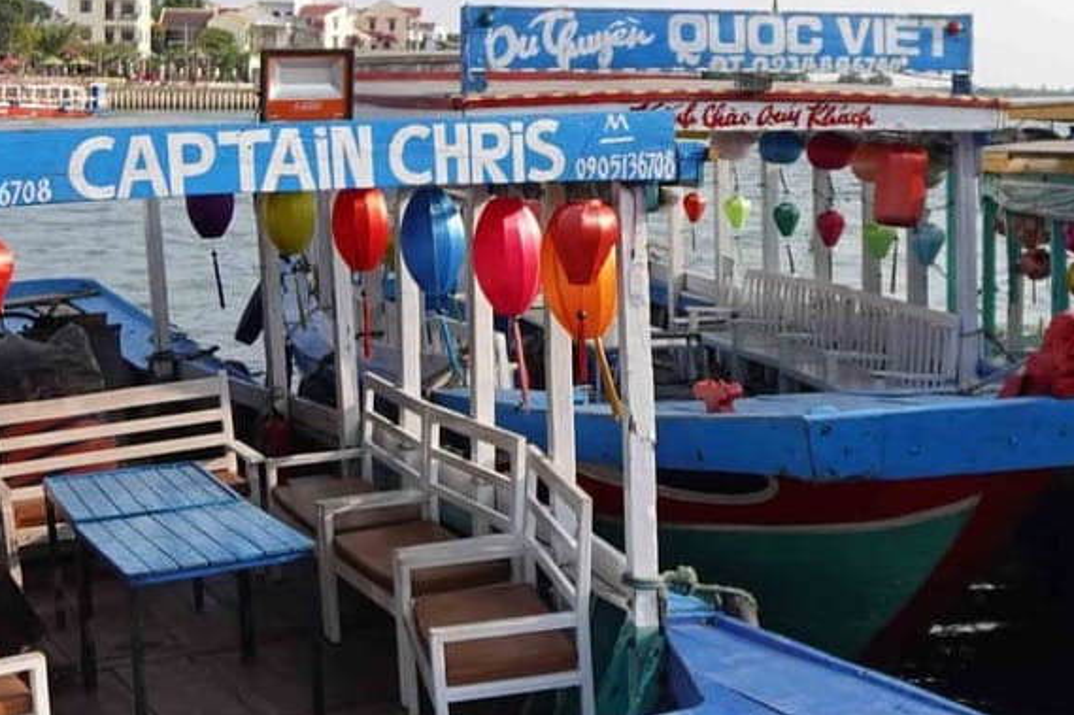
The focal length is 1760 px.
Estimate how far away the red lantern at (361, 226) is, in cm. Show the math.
Opposite edges: (361, 189), (361, 273)
True size ≈ 36.4 cm
Size in the image = 273 - 189 = 84 px
Depth = focal length * true size / size in the image = 1760 * 36.4 / 84 = 762.7 cm
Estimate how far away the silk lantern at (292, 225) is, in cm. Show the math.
Opposite edges: (288, 192), (288, 258)
True size ≈ 28.6 cm
Size in the image = 258 - 192 = 66 px
Depth = focal length * true size / size in the image = 1760 * 28.6 / 66 = 762.7 cm
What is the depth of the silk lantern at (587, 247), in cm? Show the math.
Opposite edges: (583, 198), (583, 286)
True size ≈ 29.3 cm
Size in the image = 286 - 198 = 88 px
Depth = focal length * true size / size in the image = 1760 * 29.3 / 88 = 586.0 cm
